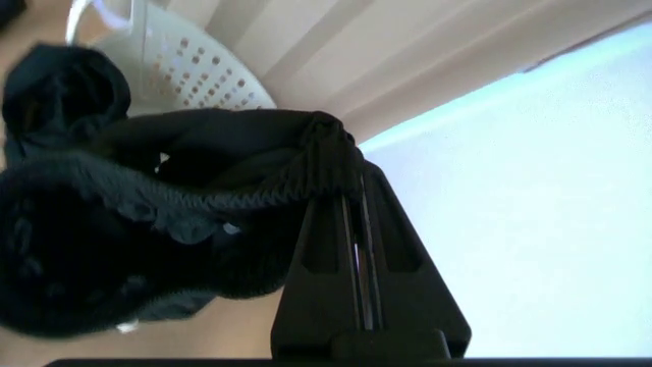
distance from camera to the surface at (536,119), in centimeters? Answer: Close to 68.8 centimeters.
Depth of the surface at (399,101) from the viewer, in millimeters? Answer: The camera is 879 millimeters from the surface at (399,101).
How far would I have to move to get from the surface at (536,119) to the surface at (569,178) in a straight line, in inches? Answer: Roughly 6.2 inches.
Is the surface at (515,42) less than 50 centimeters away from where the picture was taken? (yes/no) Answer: No.
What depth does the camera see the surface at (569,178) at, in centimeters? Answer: Estimated at 59.3 centimeters.
